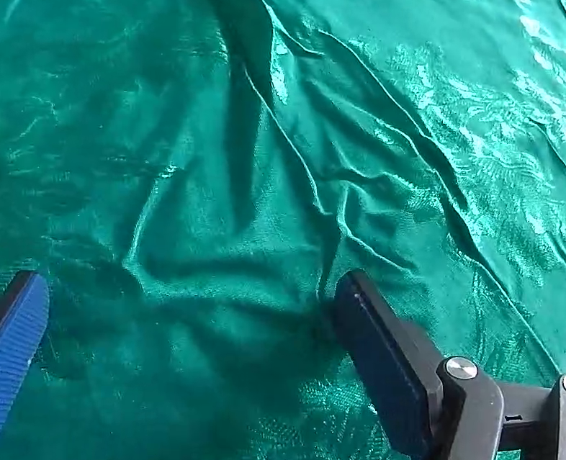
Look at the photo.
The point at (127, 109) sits fifteen centimetres from the camera.
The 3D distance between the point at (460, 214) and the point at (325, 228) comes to five centimetres.
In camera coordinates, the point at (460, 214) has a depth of fifteen centimetres.
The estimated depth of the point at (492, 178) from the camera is sixteen centimetres.
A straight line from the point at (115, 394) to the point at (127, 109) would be ten centimetres long.
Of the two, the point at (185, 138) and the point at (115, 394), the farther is the point at (185, 138).
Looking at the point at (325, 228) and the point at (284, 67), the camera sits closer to the point at (325, 228).
